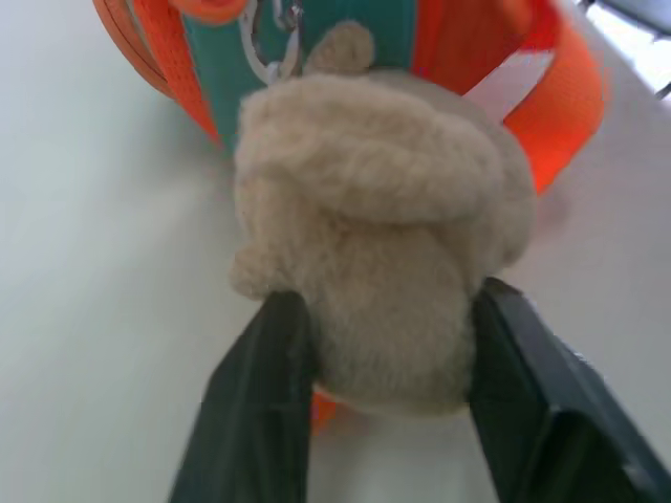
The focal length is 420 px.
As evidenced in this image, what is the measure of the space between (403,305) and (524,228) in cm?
3.5

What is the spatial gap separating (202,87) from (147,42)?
0.028 m

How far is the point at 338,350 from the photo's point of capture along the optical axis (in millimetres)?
79

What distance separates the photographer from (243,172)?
0.266 feet

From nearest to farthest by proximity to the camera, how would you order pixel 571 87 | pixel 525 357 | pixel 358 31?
pixel 525 357
pixel 358 31
pixel 571 87

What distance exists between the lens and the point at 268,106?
0.080 meters

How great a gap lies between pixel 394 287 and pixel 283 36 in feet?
0.213

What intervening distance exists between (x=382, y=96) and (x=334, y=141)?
0.013 metres

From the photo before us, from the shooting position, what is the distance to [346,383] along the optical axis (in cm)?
7.9

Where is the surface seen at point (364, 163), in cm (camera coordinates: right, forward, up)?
(0.5, 7.0, 1.5)

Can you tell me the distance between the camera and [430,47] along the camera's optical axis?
102mm

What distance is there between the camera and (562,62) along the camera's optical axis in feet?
0.413

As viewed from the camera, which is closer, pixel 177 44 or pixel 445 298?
pixel 445 298

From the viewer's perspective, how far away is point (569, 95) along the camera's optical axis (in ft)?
0.420

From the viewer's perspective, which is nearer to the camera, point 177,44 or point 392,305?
point 392,305

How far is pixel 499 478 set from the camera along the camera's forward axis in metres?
0.072

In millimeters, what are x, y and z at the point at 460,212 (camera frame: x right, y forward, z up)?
(22, 73, 7)

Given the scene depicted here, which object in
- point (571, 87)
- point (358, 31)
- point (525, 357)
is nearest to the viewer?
point (525, 357)

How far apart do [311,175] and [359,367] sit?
36mm

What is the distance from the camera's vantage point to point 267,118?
0.080m

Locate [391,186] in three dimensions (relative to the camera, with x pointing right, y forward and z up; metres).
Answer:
(0.009, 0.069, 0.011)

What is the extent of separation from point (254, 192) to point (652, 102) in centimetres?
22.5
